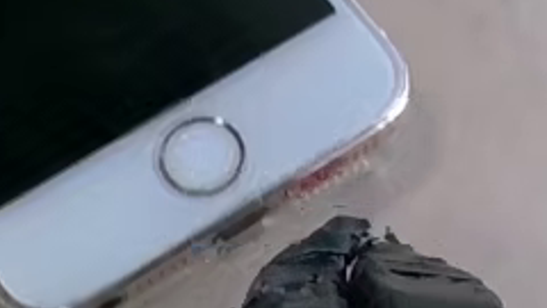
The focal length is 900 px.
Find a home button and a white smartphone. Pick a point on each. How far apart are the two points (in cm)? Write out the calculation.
Home button: at (201, 160), depth ≈ 11.8 cm
White smartphone: at (115, 53), depth ≈ 12.3 cm
Difference across the image ≈ 1.9 cm
Depth difference = 12.3 − 11.8 = 0.5 cm
Total distance = √(difference across the image² + depth difference²) = √(1.9² + 0.5²) = 2.0 cm
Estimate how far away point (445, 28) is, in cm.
13.6
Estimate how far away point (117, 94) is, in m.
0.121
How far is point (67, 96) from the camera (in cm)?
12.1
